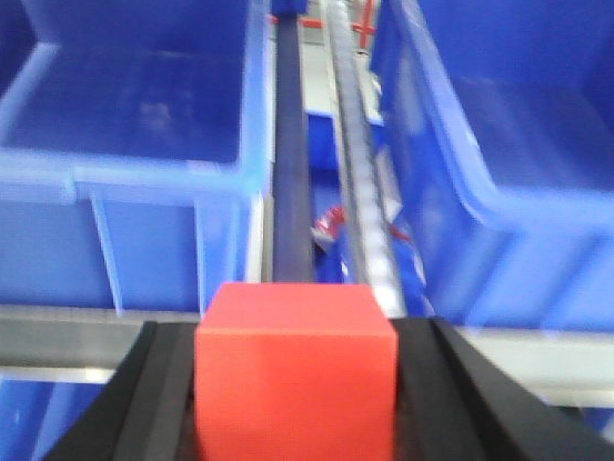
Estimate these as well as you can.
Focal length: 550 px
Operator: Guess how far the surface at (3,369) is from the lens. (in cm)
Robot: 45.3 cm.
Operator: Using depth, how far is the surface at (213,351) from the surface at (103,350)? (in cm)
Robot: 38.9 cm.
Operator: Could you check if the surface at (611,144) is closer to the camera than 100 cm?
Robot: Yes.
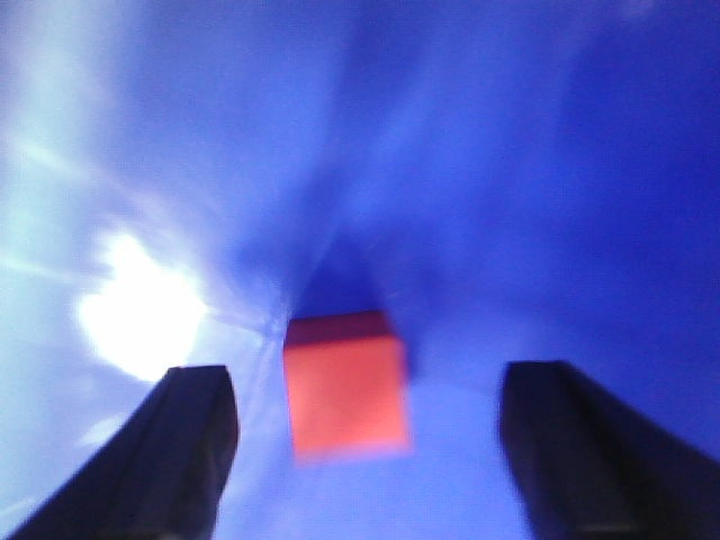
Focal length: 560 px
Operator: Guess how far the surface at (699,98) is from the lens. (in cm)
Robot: 21.7 cm.
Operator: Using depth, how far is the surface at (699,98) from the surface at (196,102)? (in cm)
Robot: 19.0 cm.
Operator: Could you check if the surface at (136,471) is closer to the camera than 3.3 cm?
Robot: No.
